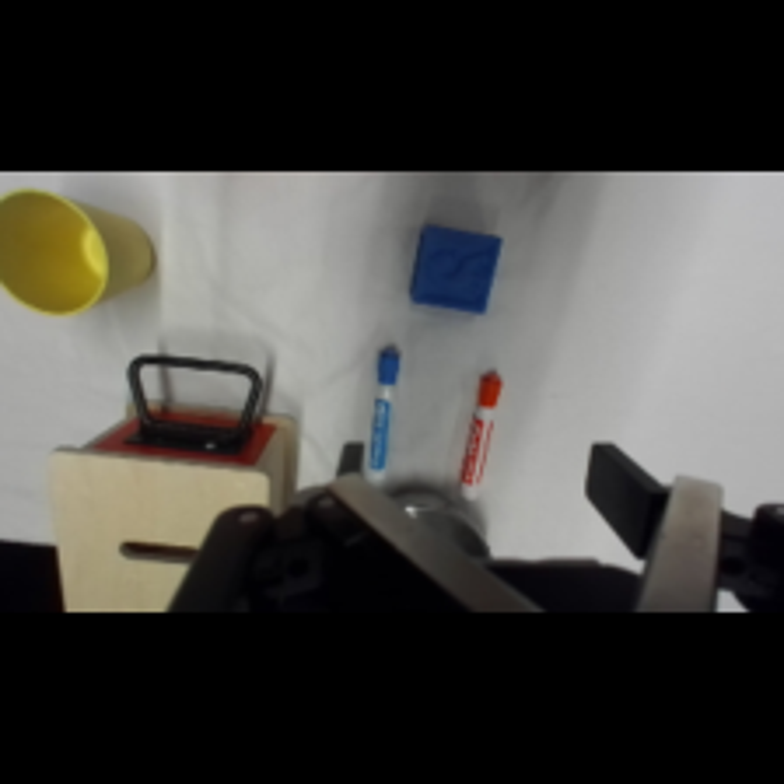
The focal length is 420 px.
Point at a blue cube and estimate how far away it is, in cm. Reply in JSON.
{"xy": [456, 271], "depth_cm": 30.1}
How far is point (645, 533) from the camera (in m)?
0.12
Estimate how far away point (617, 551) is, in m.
0.43
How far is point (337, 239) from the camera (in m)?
0.34
